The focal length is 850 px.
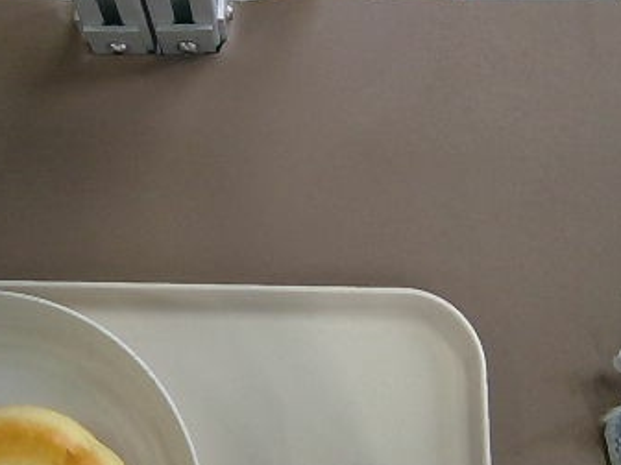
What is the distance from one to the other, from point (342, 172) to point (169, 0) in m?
0.108

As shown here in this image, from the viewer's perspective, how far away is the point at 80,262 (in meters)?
0.380

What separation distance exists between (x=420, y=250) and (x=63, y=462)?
0.176m

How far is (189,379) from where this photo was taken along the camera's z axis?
0.365 meters

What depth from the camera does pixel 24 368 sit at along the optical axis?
35.9cm

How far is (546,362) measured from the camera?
373 millimetres

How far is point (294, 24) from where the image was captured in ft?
1.358

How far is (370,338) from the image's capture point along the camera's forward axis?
372 millimetres

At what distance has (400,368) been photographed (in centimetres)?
36.9

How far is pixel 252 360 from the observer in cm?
36.8

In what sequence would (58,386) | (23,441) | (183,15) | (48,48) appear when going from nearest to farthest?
(23,441), (58,386), (183,15), (48,48)

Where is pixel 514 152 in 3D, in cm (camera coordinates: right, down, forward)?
(9.4, -3.7, 39.9)

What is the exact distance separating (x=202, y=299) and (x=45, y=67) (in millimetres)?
139

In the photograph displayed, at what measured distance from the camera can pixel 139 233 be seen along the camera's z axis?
0.384 meters

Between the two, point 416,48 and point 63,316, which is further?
point 416,48

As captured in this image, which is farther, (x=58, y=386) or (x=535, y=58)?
(x=535, y=58)

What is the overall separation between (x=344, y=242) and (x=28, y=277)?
14.2cm

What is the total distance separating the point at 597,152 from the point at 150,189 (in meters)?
0.207

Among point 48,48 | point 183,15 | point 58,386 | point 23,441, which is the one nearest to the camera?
point 23,441

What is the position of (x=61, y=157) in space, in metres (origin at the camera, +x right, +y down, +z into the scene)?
(-0.116, -0.035, 0.394)

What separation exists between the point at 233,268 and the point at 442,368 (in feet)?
0.331

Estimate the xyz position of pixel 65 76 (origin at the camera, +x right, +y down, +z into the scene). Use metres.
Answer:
(-0.117, -0.075, 0.405)
